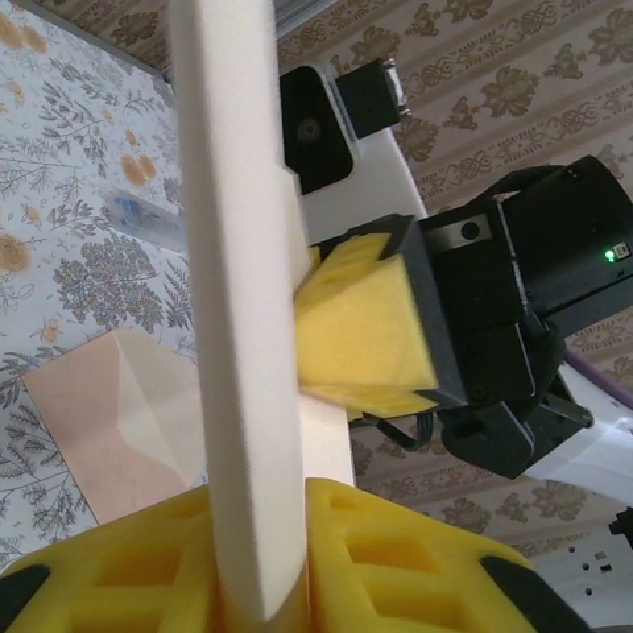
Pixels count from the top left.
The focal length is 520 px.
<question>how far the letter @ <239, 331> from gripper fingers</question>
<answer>1.9 inches.</answer>
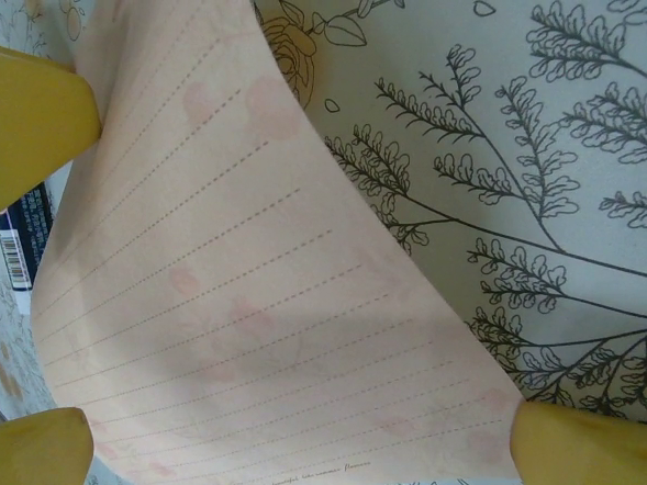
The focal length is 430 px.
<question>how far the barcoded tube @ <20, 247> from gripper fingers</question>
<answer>8.1 inches.</answer>
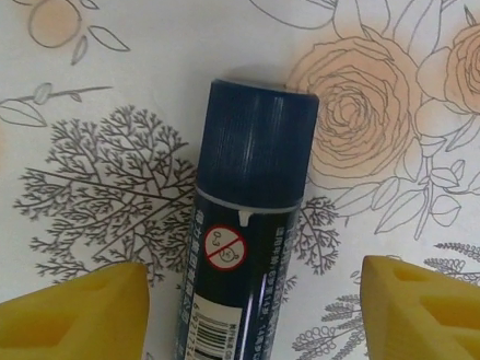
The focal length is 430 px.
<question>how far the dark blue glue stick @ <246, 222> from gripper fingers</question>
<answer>0.5 inches.</answer>
